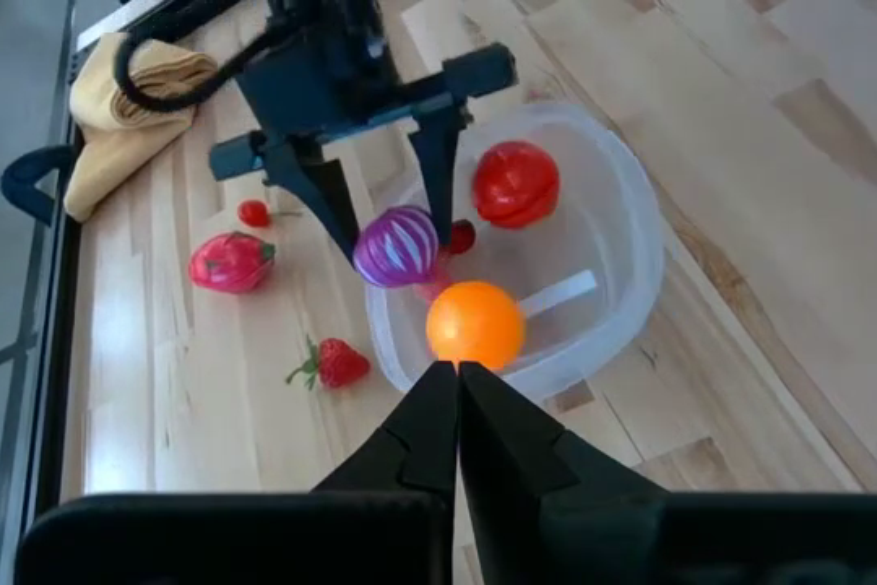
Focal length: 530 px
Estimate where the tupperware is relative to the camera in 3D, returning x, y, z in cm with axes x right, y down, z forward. 12.7, -5.8, 33.3
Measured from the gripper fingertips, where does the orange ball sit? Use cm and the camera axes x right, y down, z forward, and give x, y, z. 2.0, -0.6, 16.6
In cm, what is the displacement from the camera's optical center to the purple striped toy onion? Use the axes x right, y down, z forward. -0.9, -2.7, 27.9
